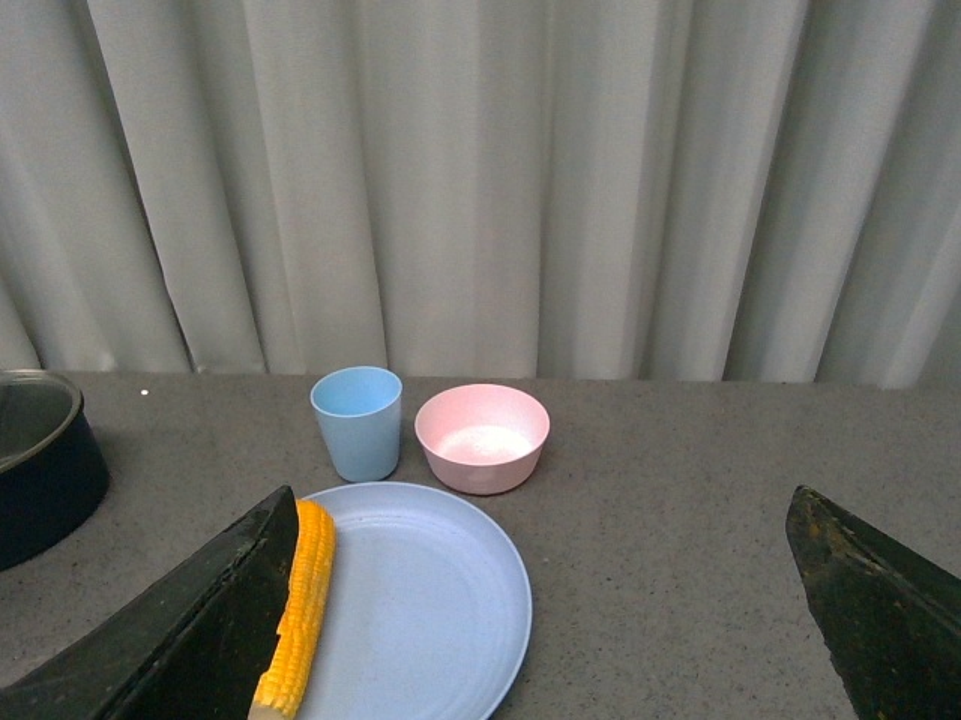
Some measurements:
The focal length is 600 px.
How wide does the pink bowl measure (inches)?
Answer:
Something like 4.5 inches.
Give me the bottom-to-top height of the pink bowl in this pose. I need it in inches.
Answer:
I'd say 1.7 inches.
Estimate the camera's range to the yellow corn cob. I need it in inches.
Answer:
It's roughly 13.0 inches from the lens.
